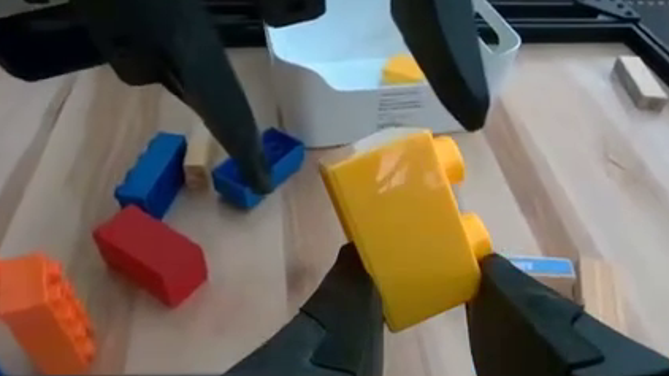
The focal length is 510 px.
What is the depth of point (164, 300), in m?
0.298
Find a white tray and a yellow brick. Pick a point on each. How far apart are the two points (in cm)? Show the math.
White tray: pixel (340, 89), depth: about 37.9 cm
Yellow brick: pixel (401, 224), depth: about 8.9 cm
Difference across the image: about 8.2 cm
Depth difference = 37.9 - 8.9 = 29.0 cm
Total distance = sqrt(difference across the image^2 + depth difference^2) = sqrt(8.2^2 + 29.0^2) = 30.1 cm
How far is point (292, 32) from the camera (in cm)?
48.5
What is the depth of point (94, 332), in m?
0.285
